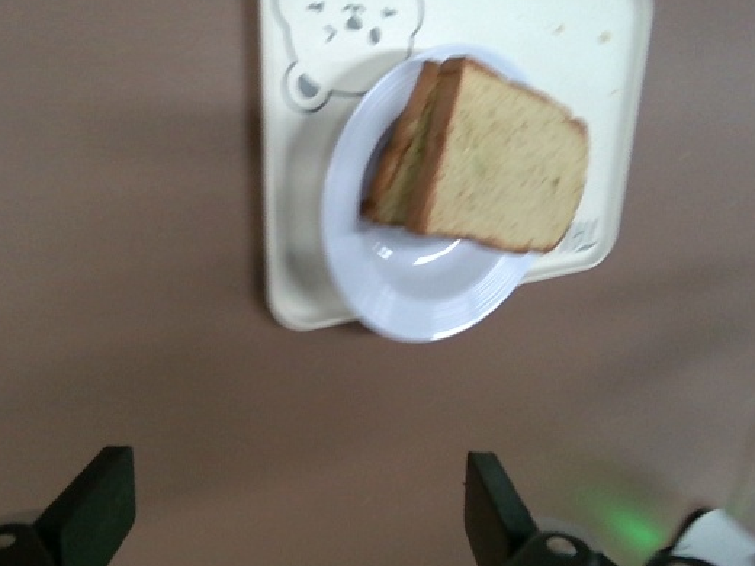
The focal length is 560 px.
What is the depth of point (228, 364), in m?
0.407
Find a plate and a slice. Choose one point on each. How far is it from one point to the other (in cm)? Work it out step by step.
Plate: pixel (414, 288), depth: about 45.8 cm
Slice: pixel (501, 171), depth: about 38.2 cm
Difference in the image plane: about 9.5 cm
Depth difference = 45.8 - 38.2 = 7.6 cm
Straight-line distance = sqrt(difference in the image plane^2 + depth difference^2) = sqrt(9.5^2 + 7.6^2) = 12.2 cm
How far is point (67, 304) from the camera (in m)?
0.342
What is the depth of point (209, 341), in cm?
39.6
